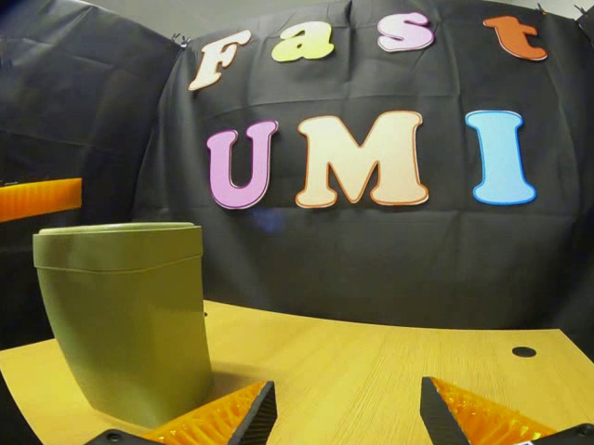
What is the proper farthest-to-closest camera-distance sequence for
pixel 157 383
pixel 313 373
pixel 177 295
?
pixel 313 373 → pixel 177 295 → pixel 157 383

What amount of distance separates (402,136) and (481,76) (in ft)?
1.049

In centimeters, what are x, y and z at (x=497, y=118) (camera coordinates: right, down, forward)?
(48.4, -33.0, 61.4)

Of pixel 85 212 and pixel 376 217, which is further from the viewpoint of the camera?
pixel 85 212

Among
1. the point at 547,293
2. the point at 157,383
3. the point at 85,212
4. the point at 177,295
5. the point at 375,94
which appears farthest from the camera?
the point at 85,212

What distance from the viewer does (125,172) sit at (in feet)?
3.336

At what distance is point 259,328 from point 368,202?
0.448 metres

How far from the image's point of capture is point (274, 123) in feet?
2.933

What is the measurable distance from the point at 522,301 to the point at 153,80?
1.557 m

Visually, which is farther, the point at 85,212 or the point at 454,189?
the point at 85,212

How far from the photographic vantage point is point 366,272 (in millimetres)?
747

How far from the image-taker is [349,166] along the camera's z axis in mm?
782

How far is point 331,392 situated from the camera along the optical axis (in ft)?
1.273

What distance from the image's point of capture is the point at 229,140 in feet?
3.180

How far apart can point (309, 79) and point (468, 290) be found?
2.680ft

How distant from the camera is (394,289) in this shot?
2.336 ft

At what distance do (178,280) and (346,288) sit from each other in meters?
0.514

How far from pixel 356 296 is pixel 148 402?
597mm

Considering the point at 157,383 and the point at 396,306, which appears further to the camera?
the point at 396,306

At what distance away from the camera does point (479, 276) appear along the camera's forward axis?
0.619 m

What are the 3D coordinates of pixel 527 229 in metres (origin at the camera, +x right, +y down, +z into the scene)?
(0.536, -0.007, 0.571)

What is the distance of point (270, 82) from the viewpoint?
0.917 metres

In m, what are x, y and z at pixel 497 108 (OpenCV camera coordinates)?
(0.488, -0.366, 0.613)
